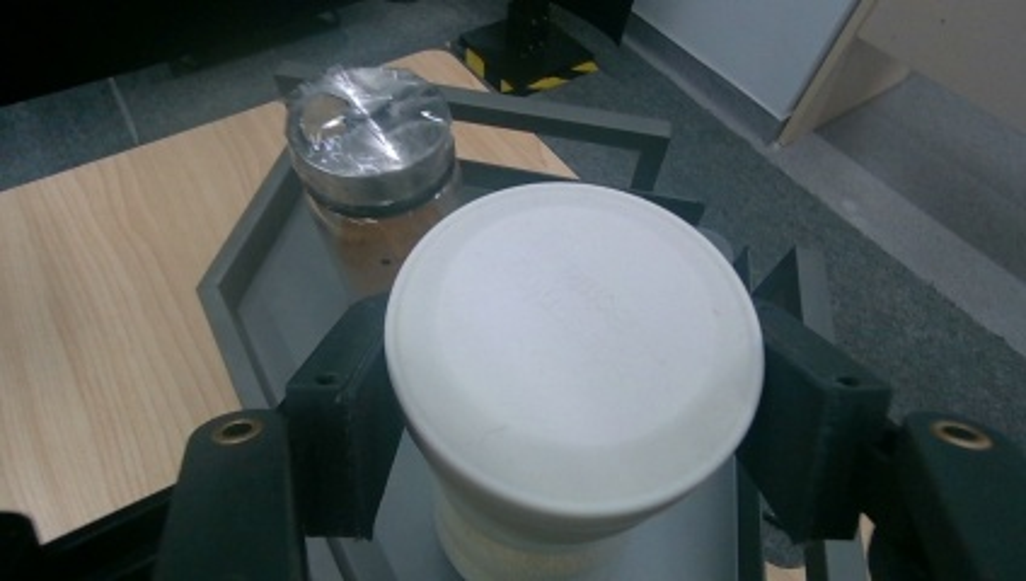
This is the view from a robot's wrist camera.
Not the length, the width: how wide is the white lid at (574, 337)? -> 0.060 m
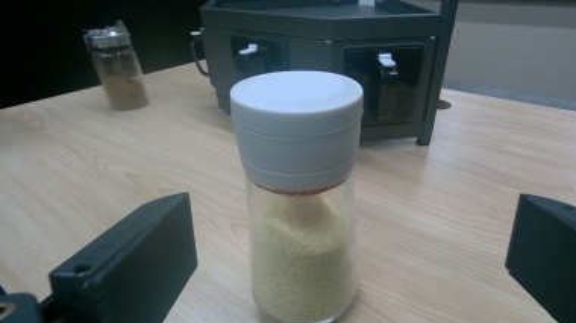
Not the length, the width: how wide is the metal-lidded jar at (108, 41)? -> 0.071 m
